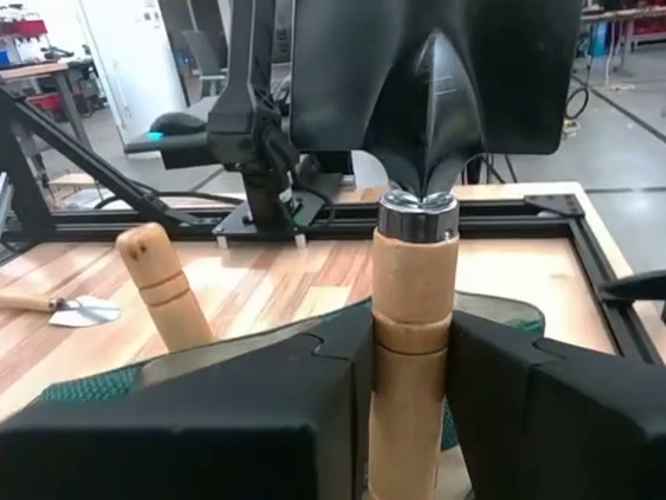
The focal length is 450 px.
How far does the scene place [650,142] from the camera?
10.539ft

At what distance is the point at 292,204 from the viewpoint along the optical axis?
0.591 metres

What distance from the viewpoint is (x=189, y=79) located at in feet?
14.716

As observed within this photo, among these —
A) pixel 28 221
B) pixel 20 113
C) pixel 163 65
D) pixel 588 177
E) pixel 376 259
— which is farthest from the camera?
pixel 163 65

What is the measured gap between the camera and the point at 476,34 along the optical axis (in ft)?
0.266

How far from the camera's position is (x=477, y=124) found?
0.278ft

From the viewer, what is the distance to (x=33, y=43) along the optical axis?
3.818 metres

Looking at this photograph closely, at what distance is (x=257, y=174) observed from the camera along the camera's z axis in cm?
55.9

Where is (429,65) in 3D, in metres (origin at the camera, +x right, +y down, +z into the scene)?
(0.018, -0.033, 0.080)

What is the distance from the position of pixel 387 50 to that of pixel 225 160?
1.597ft

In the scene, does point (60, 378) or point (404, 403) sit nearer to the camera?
point (404, 403)

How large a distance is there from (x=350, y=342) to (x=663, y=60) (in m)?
6.183

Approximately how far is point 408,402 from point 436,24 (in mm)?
73

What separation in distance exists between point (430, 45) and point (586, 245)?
43.4 centimetres

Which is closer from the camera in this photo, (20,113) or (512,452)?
(512,452)

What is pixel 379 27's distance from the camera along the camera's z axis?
0.083 m

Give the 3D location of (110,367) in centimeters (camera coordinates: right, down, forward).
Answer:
(-19.1, 10.1, 39.9)

